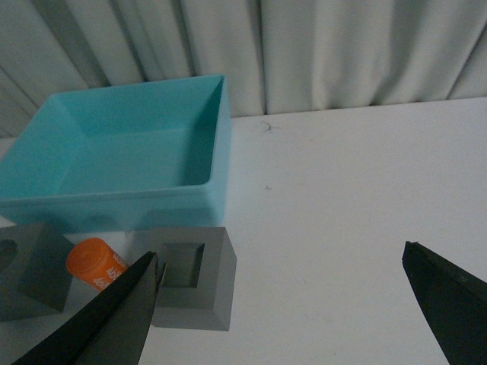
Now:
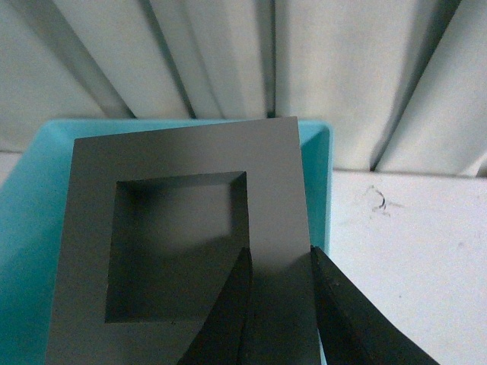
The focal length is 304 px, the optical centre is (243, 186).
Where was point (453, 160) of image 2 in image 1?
[303, 95]
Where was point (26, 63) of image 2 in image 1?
[42, 51]
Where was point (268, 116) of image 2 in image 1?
[192, 77]
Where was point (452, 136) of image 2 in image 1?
[292, 76]
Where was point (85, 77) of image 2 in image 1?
[78, 61]
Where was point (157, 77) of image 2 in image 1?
[124, 54]
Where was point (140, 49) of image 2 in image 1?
[114, 35]
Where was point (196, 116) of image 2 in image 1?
[149, 81]
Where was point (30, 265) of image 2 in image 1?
[41, 183]
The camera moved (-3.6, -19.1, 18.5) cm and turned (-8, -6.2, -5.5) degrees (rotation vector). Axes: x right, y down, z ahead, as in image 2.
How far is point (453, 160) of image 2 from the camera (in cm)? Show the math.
In image 1: (303, 95)
Lens distortion: small
Without the rotation = (303, 95) rotated by (8, 6.2, 5.5) degrees = (354, 51)
Disparity in y = 51 - 160 = -109 px
Pixels from centre = 51 - 186 = -135 px
Depth = (focal length · move down - pixels from centre · move ahead) / disparity = (304 · (-19.1) - (-135) · 18.5) / (-109) = (-5806.4 - (-2497.5)) / (-109) = -3308.9 / (-109) = 30.4 cm
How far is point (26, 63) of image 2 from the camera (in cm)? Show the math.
In image 1: (42, 51)
Lens distortion: small
Without the rotation = (42, 51) rotated by (8, 6.2, 5.5) degrees = (89, -11)
Disparity in y = -11 - 63 = -74 px
Pixels from centre = -11 - 186 = -197 px
Depth = (focal length · move down - pixels from centre · move ahead) / disparity = (304 · (-19.1) - (-197) · 18.5) / (-74) = (-5806.4 - (-3644.5)) / (-74) = -2161.9 / (-74) = 29.2 cm
